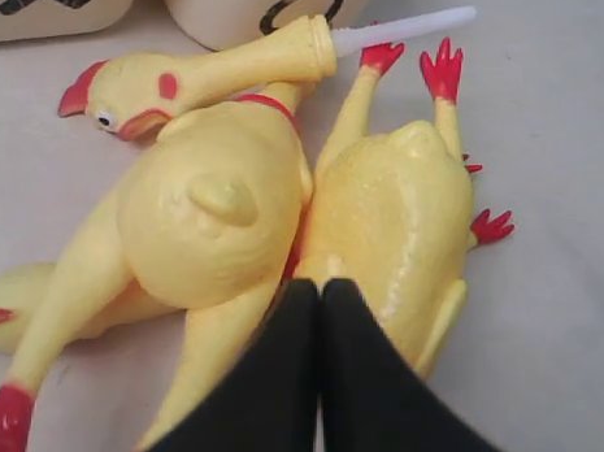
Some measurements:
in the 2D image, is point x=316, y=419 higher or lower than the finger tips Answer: Point x=316, y=419 is lower in the 2D image.
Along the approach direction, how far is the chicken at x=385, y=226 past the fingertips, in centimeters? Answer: 15.7 centimeters ahead.
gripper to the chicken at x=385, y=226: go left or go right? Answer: For the chicken at x=385, y=226, it's right.
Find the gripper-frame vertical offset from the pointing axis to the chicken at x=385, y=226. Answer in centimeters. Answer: Move 6.1 centimeters down.
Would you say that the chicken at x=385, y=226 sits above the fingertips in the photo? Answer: Yes.
